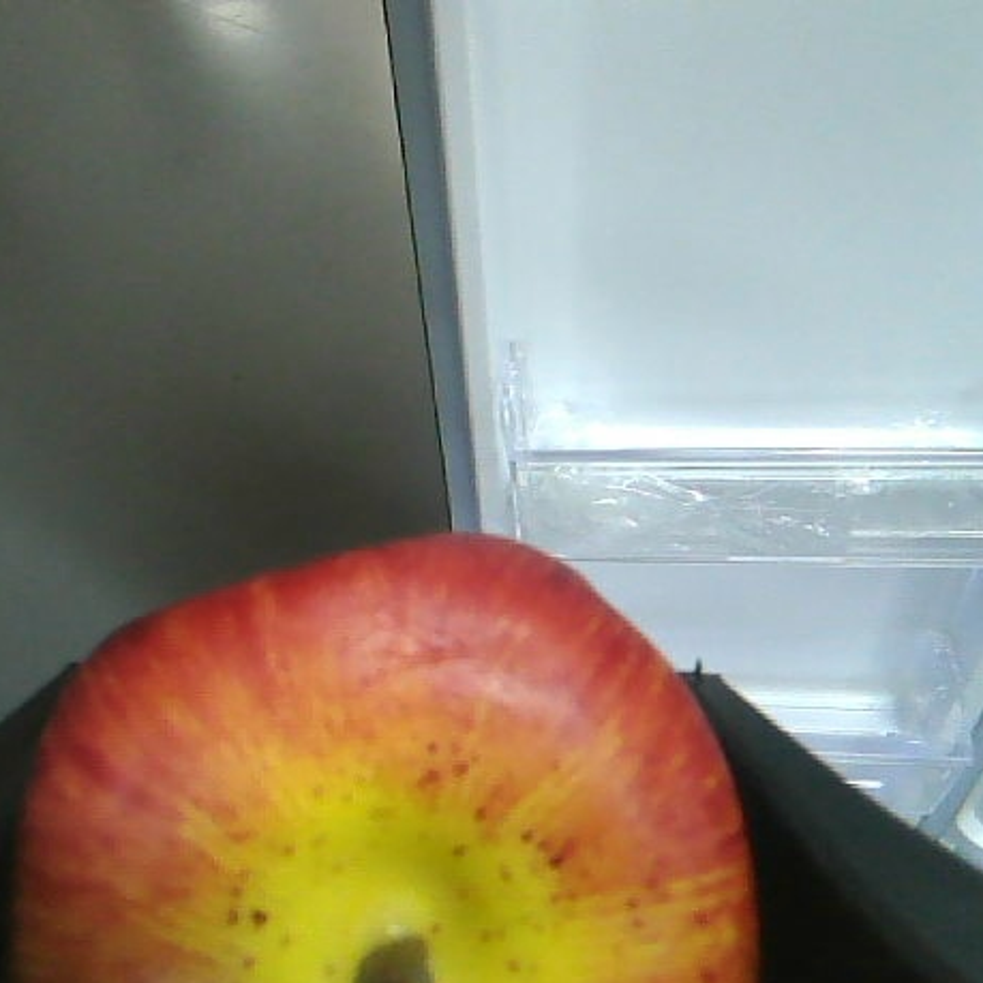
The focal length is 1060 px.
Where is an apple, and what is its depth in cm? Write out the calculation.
Location: (392, 782)
Opposite edges: (33, 780), (731, 780)
Size in pixels = 731 - 33 = 698 px
Physical size ≈ 6.0 cm
Depth = focal length · physical size / size in pixels = 1060 · 6.0 / 698 = 9.1 cm
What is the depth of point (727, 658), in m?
0.726
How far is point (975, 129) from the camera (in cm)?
42.8
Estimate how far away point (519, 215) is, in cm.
46.1
